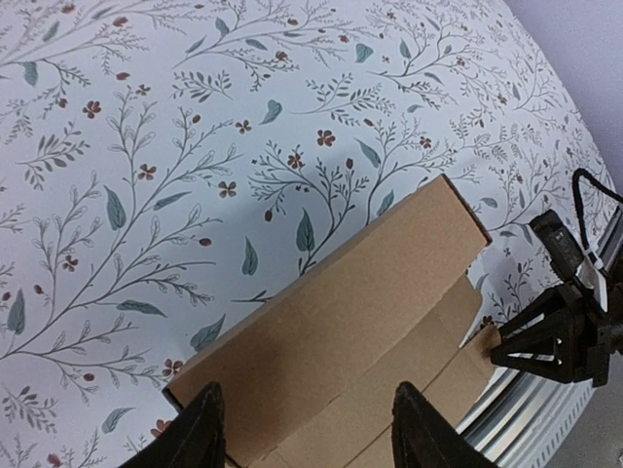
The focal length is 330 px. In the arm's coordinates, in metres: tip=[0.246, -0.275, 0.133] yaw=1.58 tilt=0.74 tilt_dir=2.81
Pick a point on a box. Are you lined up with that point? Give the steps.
Box: at (310, 370)
Spot straight below the gripper: (283, 379)
Gap right in the picture: about 0.011 m
Gap up in the picture: about 0.003 m
Picture right, in the arm's axes = (cos(yaw), sin(yaw)) = (cos(1.58), sin(1.58)) = (-0.009, 1.000)
Picture up, in the arm's axes = (-sin(yaw), cos(yaw)) = (-1.000, -0.009)
Move = gap right * picture right + gap up * picture up = 0.011 * (-0.009, 1.000) + 0.003 * (-1.000, -0.009) = (-0.003, 0.011) m
New position = tip + move = (0.246, -0.275) + (-0.003, 0.011) = (0.243, -0.264) m
Length of the move = sqrt((-0.003)^2 + 0.011^2) = 0.011 m
Lined up (within 0.02 m)? 0.011 < 0.02, so yes
